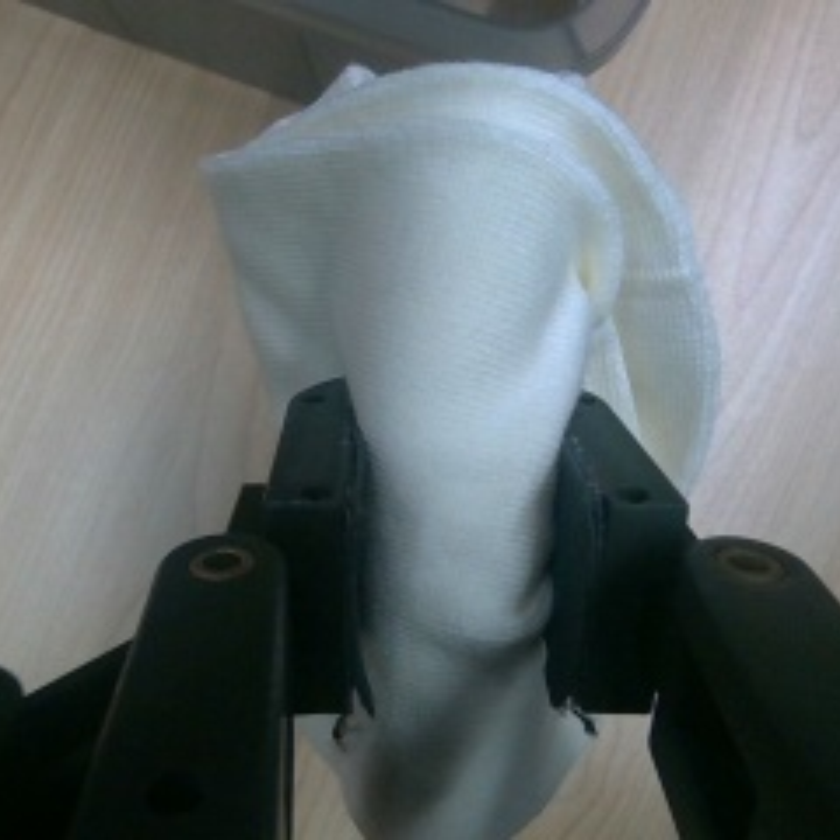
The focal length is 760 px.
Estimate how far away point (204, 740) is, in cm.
5.3
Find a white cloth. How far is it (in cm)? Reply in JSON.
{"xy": [456, 229], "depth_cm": 8.7}
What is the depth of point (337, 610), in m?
0.081
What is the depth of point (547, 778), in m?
0.103
